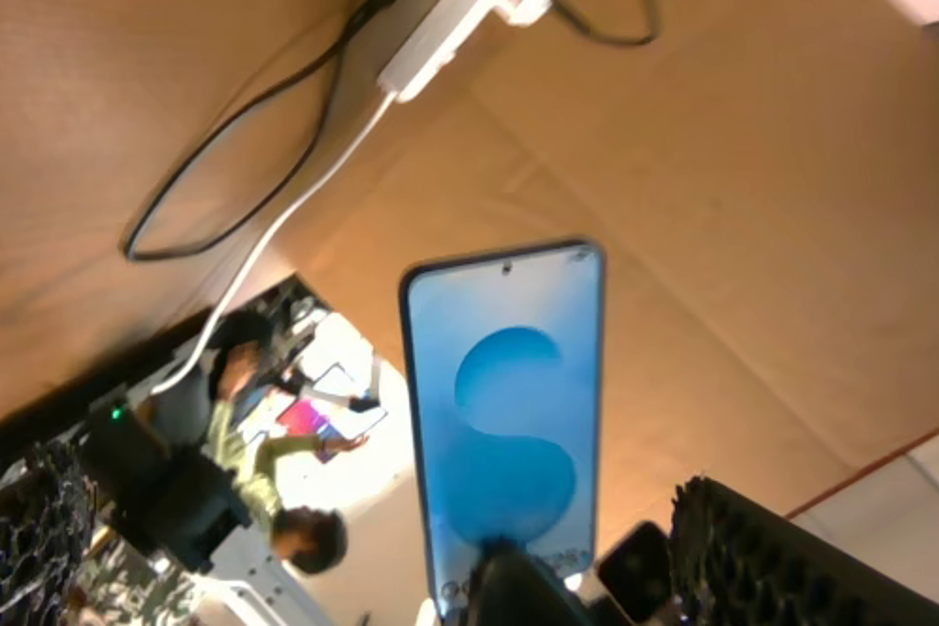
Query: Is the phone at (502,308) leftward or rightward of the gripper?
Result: Right.
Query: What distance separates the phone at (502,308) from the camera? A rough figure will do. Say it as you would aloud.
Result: Nine inches.
